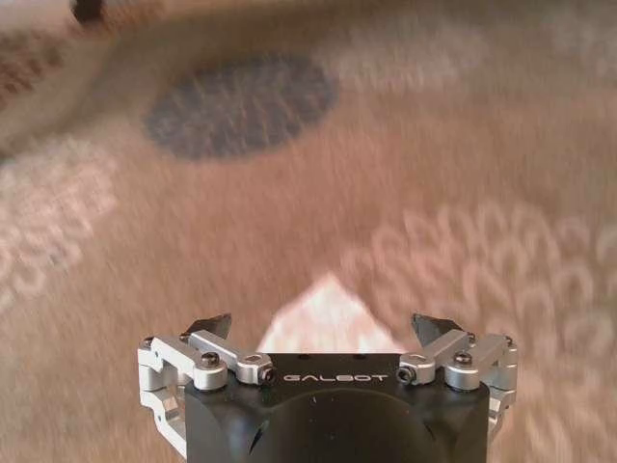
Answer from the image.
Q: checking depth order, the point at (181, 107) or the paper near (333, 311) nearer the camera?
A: Pretty sure it's the paper near (333, 311).
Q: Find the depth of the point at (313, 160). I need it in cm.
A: Roughly 57.5cm from the viewpoint.
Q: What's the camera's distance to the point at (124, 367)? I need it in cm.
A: Approximately 39.6cm.
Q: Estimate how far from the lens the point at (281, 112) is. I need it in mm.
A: Maybe 673mm.
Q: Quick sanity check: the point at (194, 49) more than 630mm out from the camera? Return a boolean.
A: true
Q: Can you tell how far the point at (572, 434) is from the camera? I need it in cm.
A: Around 30.8cm.
